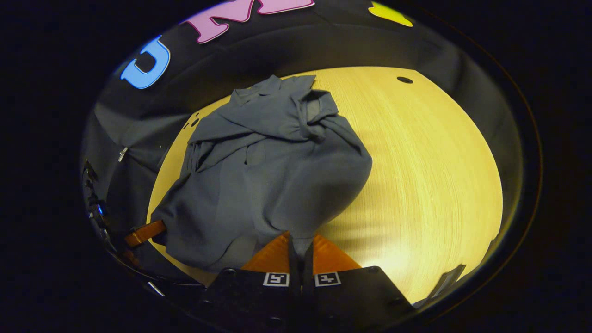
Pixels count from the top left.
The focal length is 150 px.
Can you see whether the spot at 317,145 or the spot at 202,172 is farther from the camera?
the spot at 202,172
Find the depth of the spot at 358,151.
210 millimeters
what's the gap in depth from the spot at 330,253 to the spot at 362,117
161 millimeters
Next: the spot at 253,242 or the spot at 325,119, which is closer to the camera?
the spot at 253,242
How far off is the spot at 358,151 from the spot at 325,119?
95 millimeters
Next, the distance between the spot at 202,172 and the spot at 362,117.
389 millimeters
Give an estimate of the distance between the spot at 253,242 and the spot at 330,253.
136 millimeters
